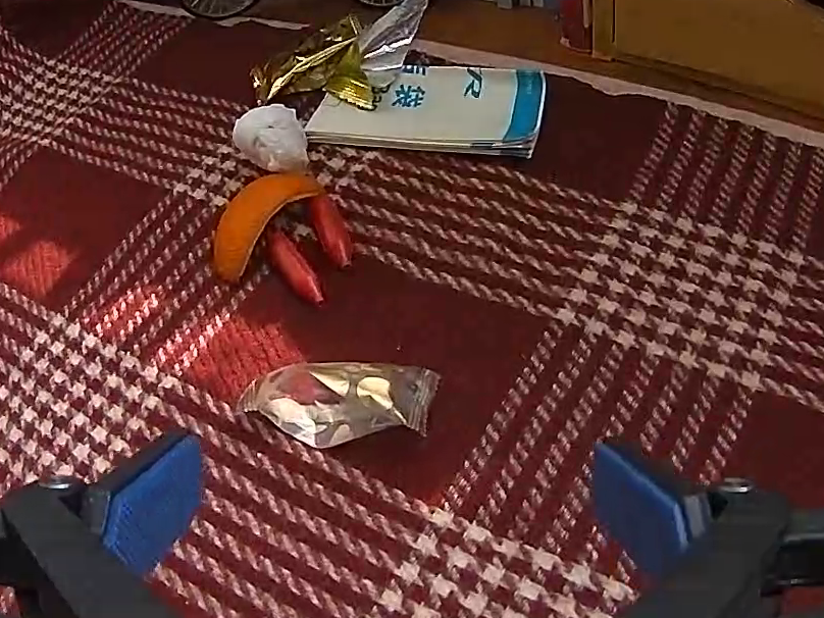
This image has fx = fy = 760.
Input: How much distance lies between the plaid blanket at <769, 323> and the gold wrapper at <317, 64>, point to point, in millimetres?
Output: Approximately 267 millimetres
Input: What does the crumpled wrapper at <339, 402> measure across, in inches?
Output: Approximately 1.2 inches
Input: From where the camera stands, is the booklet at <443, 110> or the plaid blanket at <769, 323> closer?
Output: The plaid blanket
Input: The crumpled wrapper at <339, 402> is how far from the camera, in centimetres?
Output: Approximately 27.1 centimetres
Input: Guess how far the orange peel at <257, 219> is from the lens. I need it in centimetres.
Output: Approximately 33.4 centimetres
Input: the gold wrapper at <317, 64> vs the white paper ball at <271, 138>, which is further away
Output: The gold wrapper
